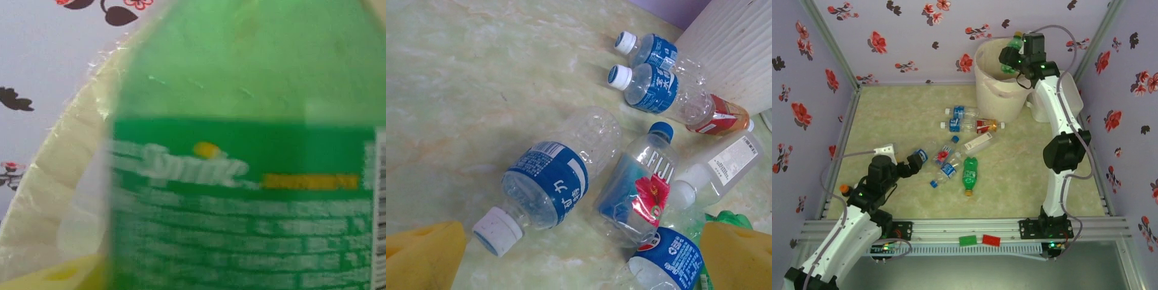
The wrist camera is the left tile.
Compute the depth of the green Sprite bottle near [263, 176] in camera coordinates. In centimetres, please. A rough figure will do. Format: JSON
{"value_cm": 6}

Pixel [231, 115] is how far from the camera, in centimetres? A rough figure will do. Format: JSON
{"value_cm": 7}

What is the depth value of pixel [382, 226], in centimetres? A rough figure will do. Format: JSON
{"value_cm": 7}

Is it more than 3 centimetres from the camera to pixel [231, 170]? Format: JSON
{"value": true}

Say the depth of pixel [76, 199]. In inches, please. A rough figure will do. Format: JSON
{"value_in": 9}

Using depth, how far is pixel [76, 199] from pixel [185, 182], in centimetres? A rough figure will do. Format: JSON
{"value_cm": 16}

